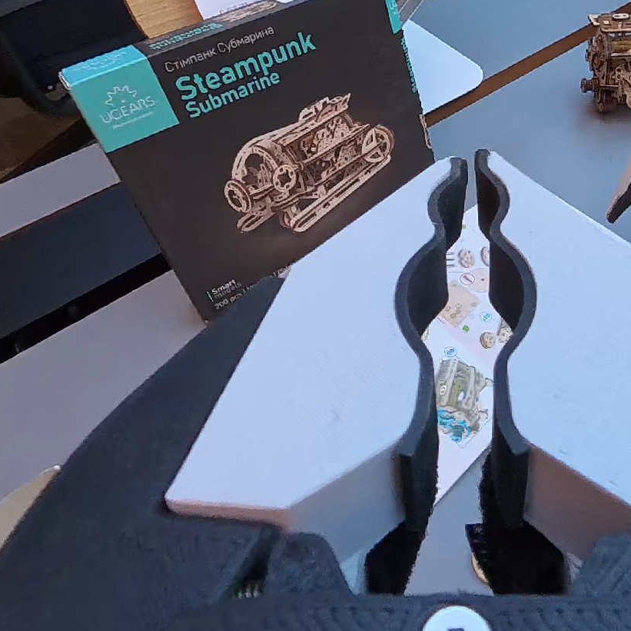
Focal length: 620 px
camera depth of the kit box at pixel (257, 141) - 40 centimetres
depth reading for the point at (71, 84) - 34 centimetres
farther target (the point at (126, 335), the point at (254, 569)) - the point at (126, 335)
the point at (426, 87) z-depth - 56 centimetres
